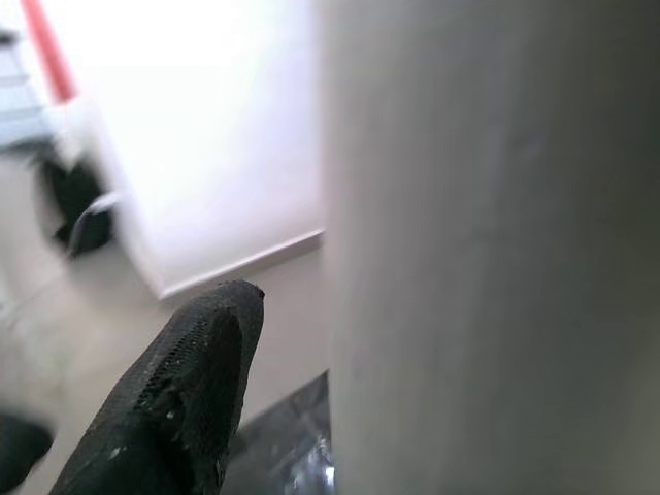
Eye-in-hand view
Operator: distance camera the spot at [74, 47]
Give it in inches. Answer in JSON.
Robot: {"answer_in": 33.1}
Operator: What's the depth of the spot at [206, 326] in this frame? Give it in inches. Answer in JSON.
Robot: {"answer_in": 3.0}
Operator: Determine the distance from the spot at [238, 316] to the spot at [182, 343]. Give it in inches. Answer in JSON.
Robot: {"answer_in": 0.6}
Operator: What depth would a depth sensor at the camera report for the spot at [237, 367]? Give it in inches. Answer in JSON.
Robot: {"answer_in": 3.1}
Operator: If I'm looking through this camera, how far away is the spot at [182, 343]? Give it in inches. Answer in JSON.
Robot: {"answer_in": 2.9}
Operator: Can you tell how far the spot at [209, 338] is from the camera? Give it in inches. Answer in JSON.
Robot: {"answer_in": 3.0}
Operator: Please tell me the depth of the spot at [238, 316] as seen from the camera. Give it in inches. Answer in JSON.
Robot: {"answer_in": 3.3}
